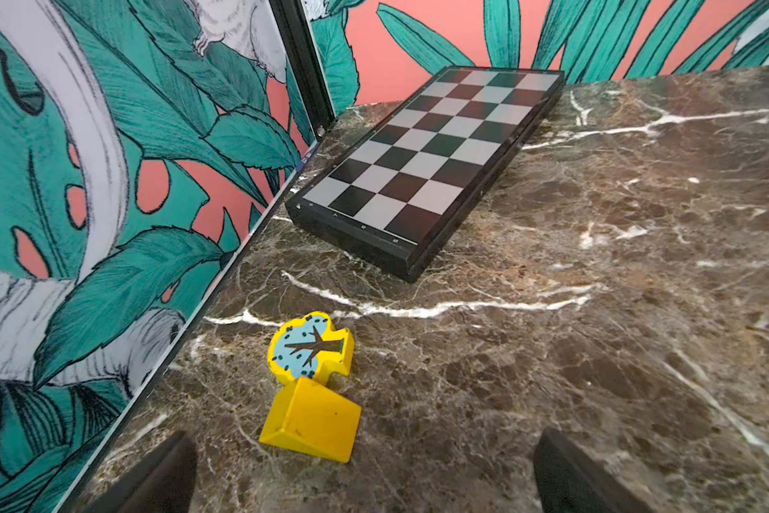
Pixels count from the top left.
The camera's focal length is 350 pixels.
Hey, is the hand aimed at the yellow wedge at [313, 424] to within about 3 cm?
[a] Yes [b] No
b
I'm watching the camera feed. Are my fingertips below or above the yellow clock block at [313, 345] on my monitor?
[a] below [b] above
a
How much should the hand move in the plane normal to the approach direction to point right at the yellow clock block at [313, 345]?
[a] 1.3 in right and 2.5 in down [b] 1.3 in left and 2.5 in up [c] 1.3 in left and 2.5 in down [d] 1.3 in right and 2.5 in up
c
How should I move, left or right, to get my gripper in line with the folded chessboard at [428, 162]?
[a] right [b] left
a
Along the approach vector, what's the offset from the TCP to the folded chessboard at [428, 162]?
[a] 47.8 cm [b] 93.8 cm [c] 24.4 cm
c
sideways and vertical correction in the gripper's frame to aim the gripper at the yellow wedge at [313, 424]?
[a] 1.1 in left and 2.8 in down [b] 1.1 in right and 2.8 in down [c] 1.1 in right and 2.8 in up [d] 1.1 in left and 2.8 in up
a
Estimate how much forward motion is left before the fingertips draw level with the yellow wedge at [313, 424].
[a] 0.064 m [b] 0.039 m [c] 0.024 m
a
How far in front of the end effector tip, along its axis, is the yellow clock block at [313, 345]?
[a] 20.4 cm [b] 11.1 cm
b
